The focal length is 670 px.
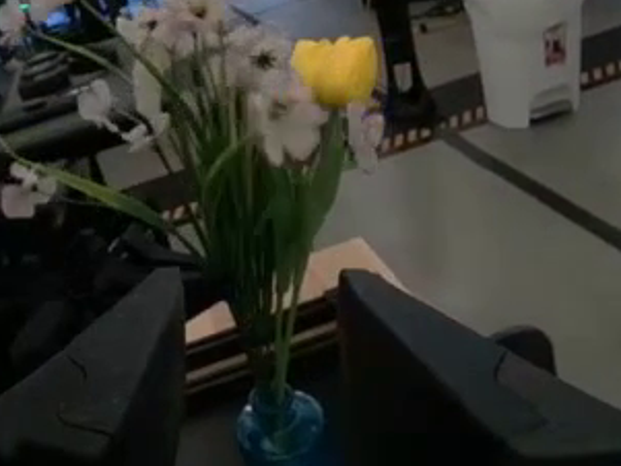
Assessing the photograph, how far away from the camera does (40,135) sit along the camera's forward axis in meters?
0.949

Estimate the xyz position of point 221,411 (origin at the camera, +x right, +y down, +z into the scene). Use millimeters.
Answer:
(-81, 158, 607)

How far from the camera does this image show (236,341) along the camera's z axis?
26.28 inches

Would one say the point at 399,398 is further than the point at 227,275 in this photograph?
No

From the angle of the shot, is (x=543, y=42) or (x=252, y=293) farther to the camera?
(x=543, y=42)

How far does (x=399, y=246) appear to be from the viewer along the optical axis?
236.0cm

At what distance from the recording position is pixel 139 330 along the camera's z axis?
0.266ft

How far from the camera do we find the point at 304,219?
14.92 inches

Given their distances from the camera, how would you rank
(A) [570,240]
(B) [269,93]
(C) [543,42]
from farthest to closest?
(C) [543,42]
(A) [570,240]
(B) [269,93]

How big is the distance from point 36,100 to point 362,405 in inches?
43.38

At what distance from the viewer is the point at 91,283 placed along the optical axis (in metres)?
0.375

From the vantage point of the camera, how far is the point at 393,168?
287.0cm

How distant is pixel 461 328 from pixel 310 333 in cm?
57.7

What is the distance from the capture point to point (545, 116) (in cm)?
293.9

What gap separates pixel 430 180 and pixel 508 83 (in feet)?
1.784

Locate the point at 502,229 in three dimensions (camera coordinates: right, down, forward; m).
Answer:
(0.609, -0.016, 2.323)

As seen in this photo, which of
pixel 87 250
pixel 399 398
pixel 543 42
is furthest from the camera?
pixel 543 42

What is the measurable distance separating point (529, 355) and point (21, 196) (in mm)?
401

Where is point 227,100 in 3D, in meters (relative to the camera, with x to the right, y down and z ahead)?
(-0.044, -0.071, 0.355)

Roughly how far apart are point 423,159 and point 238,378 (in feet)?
7.711

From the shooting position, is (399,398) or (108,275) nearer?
(399,398)

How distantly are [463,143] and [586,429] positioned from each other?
9.656 ft

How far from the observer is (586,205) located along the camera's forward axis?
7.696 feet
